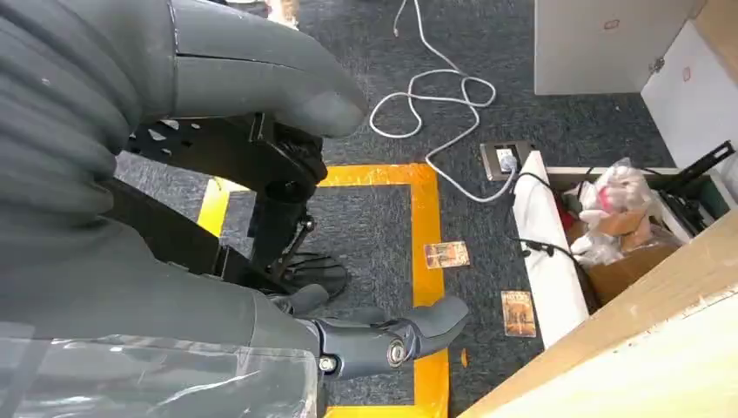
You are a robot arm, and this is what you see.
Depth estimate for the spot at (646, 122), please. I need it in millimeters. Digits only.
1066
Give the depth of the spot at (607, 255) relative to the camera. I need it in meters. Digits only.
0.660
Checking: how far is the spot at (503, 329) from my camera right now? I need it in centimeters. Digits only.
74.9
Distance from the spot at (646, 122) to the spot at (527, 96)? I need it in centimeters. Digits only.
33.5
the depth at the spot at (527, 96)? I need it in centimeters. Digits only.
111.8
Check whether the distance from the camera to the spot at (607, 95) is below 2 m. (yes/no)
yes
